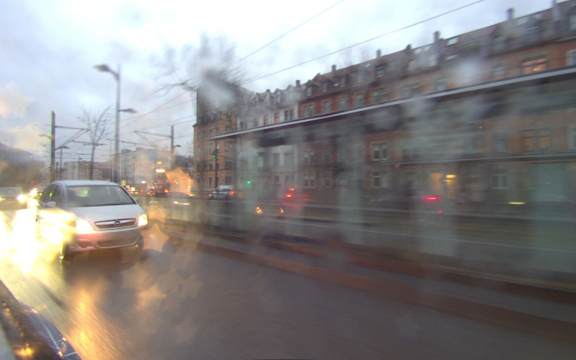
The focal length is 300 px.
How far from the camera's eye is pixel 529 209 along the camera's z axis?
3.66 meters

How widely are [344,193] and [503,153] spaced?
38777 millimetres

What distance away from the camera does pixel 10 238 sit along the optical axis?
8.65 metres

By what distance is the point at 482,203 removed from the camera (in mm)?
3974

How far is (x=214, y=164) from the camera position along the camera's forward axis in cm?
6223

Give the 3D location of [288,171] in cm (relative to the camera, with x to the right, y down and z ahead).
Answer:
(81, -116, 4873)

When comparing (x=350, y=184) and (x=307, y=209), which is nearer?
(x=307, y=209)

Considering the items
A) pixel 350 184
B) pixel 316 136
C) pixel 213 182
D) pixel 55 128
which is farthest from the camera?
pixel 213 182

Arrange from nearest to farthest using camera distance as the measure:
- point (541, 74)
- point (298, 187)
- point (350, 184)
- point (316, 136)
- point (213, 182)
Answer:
point (541, 74) → point (298, 187) → point (316, 136) → point (350, 184) → point (213, 182)

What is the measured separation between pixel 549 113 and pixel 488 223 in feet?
4.75

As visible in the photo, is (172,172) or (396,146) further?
(396,146)

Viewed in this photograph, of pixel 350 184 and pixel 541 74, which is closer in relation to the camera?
pixel 541 74

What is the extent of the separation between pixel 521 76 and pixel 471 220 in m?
1.84

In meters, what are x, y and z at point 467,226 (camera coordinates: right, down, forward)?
(2.49, 0.63, 4.04)

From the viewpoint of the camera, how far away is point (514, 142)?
12.5 feet

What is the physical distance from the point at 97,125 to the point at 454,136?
110 feet

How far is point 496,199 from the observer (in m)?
3.85

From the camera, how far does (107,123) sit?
1802 centimetres

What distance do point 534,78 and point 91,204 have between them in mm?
8499

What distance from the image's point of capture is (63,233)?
6.34 meters

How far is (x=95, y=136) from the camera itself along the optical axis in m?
17.8

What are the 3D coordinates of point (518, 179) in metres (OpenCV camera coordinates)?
(2.90, 0.00, 3.70)

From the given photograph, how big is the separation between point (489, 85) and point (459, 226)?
6.09 feet
